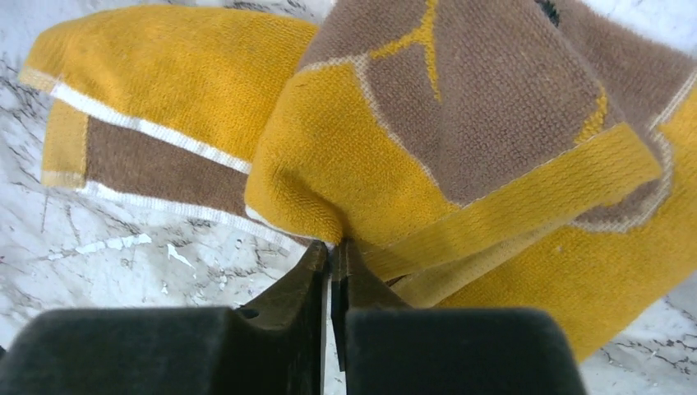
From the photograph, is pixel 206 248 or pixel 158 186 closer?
pixel 158 186

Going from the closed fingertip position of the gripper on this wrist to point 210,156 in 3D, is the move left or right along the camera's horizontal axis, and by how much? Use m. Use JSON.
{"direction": "left", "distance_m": 0.051}

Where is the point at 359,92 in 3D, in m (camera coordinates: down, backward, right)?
(-0.033, -0.110, 0.003)

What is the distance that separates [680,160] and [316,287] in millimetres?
118

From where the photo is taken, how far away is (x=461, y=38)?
0.097m

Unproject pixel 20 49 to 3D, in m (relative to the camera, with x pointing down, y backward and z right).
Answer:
(-0.083, -0.196, -0.183)

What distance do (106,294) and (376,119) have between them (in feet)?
0.710

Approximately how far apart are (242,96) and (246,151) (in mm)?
21

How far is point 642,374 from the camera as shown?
0.146 m

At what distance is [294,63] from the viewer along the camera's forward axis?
0.131m

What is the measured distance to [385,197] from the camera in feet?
0.398

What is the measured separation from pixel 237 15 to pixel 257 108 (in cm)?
3.8

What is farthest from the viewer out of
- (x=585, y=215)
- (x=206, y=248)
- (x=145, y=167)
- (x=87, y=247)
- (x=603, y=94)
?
(x=87, y=247)

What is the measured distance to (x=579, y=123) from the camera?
9.2 cm

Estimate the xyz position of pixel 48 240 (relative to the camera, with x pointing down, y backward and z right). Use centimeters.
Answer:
(2.6, -22.7, -19.5)

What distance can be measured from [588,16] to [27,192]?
0.307 metres

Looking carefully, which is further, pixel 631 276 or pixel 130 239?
pixel 130 239

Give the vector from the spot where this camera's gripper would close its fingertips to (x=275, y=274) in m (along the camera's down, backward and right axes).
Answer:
(0.020, -0.035, -0.032)

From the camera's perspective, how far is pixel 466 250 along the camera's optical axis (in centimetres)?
11.4

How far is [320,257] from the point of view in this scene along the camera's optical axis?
0.118 meters

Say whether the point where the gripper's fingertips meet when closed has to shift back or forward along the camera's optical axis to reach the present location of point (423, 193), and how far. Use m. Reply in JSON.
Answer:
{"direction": "back", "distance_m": 0.032}

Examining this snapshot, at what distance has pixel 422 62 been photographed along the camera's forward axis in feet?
0.341

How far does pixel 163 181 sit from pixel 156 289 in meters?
0.089

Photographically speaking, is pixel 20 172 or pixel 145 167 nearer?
pixel 145 167

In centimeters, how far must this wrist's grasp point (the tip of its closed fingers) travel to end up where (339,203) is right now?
3.0

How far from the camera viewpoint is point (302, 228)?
126 millimetres

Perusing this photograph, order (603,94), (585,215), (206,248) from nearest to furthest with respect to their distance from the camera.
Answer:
(603,94), (585,215), (206,248)
